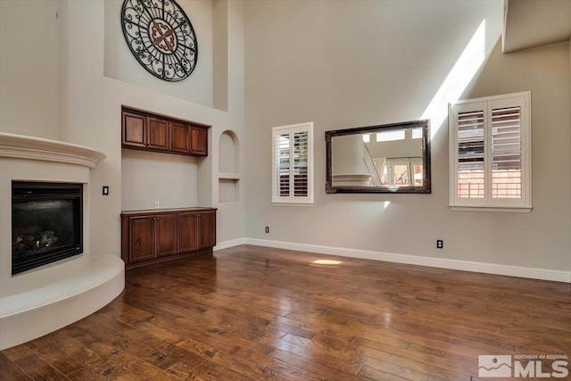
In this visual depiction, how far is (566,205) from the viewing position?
351cm

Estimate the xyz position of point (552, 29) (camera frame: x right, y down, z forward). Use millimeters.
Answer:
(2891, -1737, 3227)

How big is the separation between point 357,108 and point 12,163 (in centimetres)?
435

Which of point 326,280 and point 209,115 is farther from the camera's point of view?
point 209,115

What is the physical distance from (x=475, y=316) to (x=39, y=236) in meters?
4.06

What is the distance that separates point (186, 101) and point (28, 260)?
10.6 feet

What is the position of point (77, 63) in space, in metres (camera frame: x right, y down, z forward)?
(-2.55, -1.55, 3.65)

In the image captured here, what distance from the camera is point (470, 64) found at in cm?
401

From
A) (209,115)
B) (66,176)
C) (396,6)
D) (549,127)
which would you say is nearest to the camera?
(66,176)

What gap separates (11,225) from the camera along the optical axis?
242 cm

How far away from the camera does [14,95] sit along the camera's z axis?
3.37 m

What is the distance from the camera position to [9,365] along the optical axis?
6.12 ft

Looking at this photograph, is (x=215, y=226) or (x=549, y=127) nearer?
(x=549, y=127)

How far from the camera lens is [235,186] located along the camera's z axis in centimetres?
617

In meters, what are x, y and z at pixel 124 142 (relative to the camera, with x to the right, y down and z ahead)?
(-2.28, -0.68, 4.23)

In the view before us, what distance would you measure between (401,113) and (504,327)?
310 cm

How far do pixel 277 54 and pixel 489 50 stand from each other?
348 cm

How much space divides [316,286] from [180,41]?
16.0 ft

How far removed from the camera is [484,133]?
3.88 metres

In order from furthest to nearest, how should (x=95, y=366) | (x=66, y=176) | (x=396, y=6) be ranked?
(x=396, y=6)
(x=66, y=176)
(x=95, y=366)

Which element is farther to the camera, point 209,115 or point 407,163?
point 209,115

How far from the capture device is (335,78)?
5.09 meters

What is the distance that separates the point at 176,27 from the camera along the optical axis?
538cm
